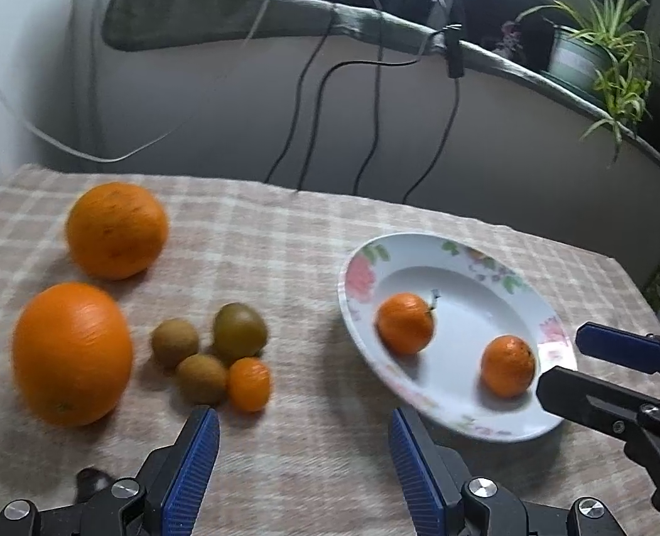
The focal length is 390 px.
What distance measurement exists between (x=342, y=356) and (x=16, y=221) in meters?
0.30

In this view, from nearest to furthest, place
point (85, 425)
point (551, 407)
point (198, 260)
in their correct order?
1. point (551, 407)
2. point (85, 425)
3. point (198, 260)

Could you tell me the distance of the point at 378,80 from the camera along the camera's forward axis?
1.478 ft

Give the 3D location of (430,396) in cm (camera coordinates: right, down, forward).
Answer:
(5.7, 7.0, 20.1)

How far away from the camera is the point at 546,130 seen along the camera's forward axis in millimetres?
492

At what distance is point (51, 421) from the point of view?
0.13m

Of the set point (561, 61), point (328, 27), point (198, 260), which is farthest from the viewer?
point (561, 61)

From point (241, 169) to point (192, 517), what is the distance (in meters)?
0.48

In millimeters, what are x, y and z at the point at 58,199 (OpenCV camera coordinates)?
(-251, -72, 292)

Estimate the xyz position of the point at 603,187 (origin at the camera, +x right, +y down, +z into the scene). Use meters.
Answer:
(0.486, -0.157, 0.550)

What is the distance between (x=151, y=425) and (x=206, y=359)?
45 millimetres

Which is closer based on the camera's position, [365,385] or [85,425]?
[85,425]

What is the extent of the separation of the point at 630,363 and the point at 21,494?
318mm

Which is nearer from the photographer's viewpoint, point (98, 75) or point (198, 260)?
point (198, 260)

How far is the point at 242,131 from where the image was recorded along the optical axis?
479mm

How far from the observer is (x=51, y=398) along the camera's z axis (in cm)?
12.3

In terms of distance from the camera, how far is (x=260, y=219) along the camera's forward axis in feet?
1.07

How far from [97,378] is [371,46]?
45.1 centimetres

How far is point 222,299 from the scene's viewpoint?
24.6cm

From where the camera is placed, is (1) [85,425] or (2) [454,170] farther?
(2) [454,170]

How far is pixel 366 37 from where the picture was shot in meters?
0.41

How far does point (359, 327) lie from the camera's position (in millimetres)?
209

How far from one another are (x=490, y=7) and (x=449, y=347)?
3.983ft
